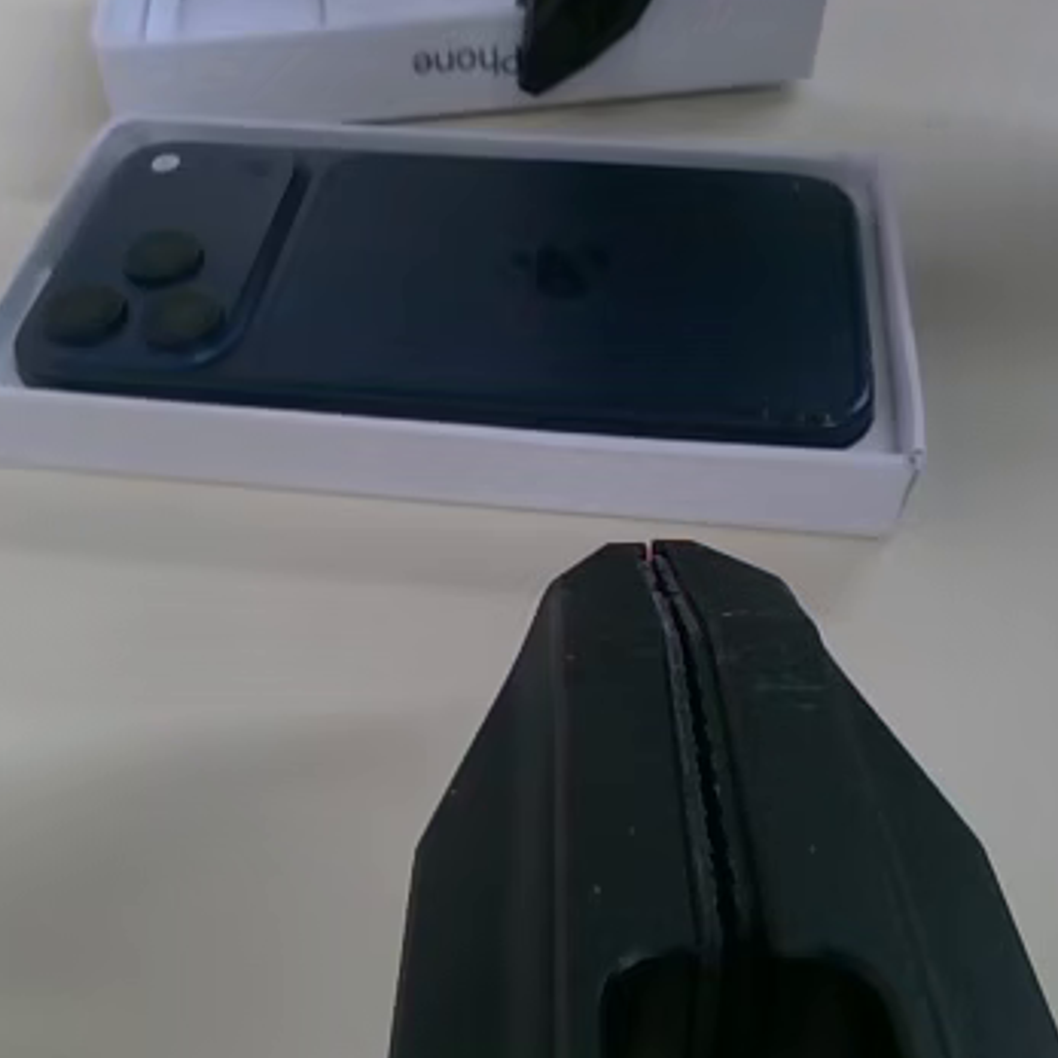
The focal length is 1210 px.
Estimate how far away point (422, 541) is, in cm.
20.7
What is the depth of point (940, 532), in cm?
21.0
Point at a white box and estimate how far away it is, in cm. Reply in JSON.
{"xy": [852, 492], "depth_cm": 20.1}
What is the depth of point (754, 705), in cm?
7.0
